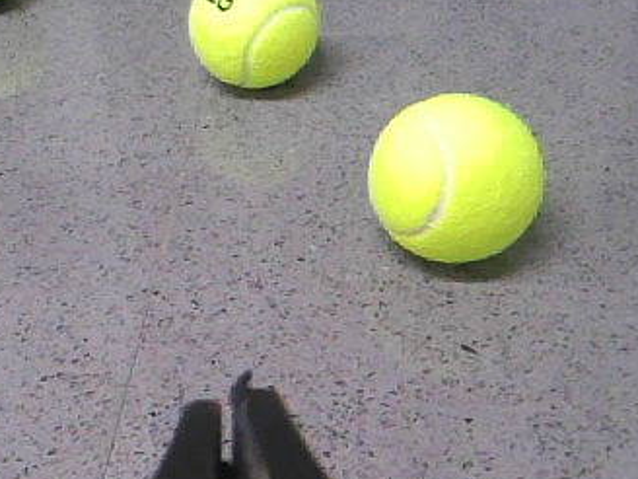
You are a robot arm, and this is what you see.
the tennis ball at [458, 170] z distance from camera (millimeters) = 350
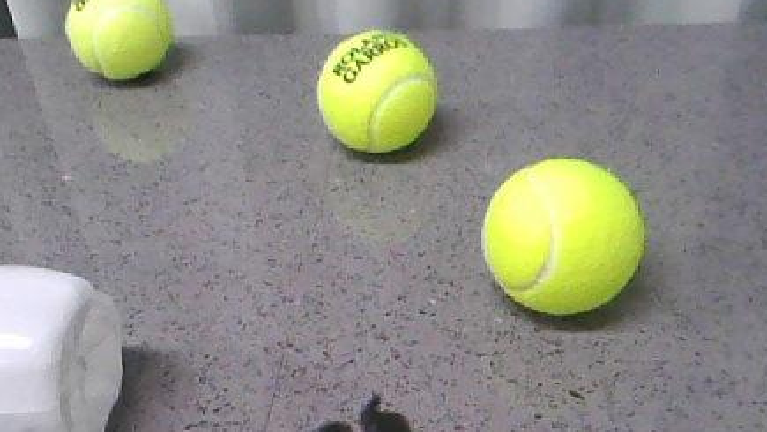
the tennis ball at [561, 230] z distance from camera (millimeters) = 347
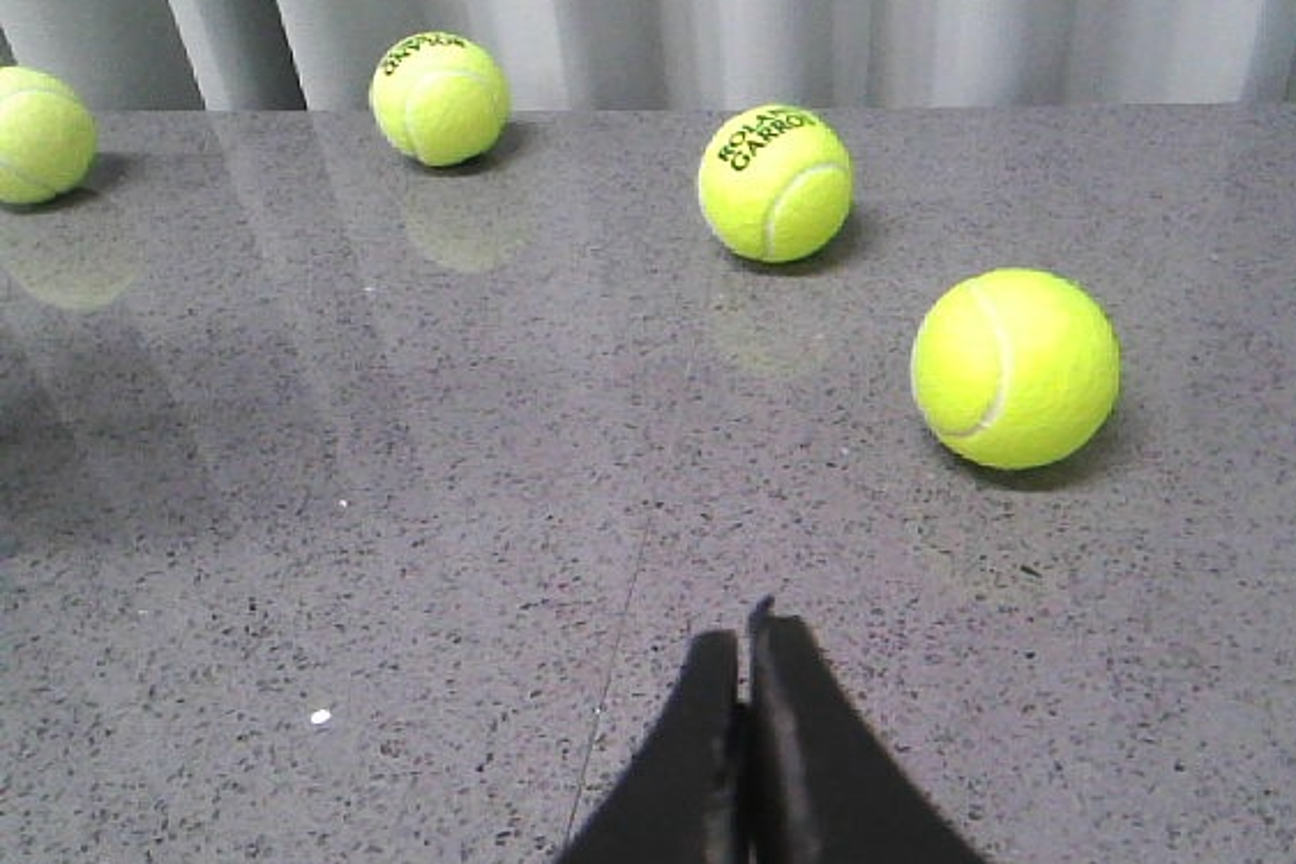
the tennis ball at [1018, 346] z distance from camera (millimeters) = 351
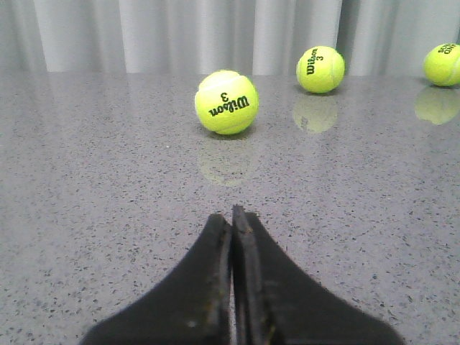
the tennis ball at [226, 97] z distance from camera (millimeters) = 351
